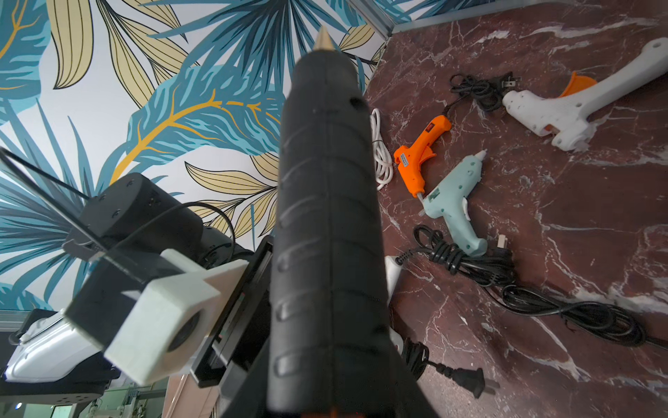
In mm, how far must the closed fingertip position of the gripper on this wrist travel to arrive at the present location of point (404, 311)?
331

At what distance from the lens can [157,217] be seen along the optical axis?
164 mm

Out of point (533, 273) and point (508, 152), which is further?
point (508, 152)

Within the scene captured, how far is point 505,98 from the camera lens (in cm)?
32.1

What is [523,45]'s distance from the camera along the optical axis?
340mm

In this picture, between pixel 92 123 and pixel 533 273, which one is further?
pixel 92 123

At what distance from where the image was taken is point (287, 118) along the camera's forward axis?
7.7 cm

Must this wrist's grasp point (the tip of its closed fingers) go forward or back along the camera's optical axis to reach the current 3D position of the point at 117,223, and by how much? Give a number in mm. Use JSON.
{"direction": "forward", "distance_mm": 55}

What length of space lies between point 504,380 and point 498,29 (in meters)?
0.469

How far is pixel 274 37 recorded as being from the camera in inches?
22.08

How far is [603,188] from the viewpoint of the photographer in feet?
0.794

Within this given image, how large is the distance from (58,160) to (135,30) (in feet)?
0.971

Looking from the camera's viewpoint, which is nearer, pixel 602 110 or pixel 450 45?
pixel 602 110

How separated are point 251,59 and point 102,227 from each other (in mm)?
530

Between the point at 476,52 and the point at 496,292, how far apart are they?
363 millimetres

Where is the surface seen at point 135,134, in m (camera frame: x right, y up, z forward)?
(-0.427, 0.147, 0.519)

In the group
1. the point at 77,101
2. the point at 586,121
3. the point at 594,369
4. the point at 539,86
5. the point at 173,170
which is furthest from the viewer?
the point at 173,170

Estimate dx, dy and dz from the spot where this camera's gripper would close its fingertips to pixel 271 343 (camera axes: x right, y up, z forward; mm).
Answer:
(-15, 17, -34)

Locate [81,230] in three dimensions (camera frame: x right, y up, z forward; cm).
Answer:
(-16.3, -1.5, 15.6)

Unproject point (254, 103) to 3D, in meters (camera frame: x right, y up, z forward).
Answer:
(-0.189, 0.242, 0.600)

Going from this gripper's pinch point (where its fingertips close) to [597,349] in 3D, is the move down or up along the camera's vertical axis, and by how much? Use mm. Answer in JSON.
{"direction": "down", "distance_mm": 75}

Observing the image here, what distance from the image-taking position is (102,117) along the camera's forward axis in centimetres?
48.5

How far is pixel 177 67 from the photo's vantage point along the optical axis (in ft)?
1.660

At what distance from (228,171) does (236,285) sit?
536mm

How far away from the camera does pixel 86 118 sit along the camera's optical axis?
47.5 cm

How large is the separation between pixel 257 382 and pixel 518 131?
400 millimetres

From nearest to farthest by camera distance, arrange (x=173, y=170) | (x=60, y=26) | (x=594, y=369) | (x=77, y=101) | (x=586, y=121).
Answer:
(x=594, y=369)
(x=586, y=121)
(x=60, y=26)
(x=77, y=101)
(x=173, y=170)
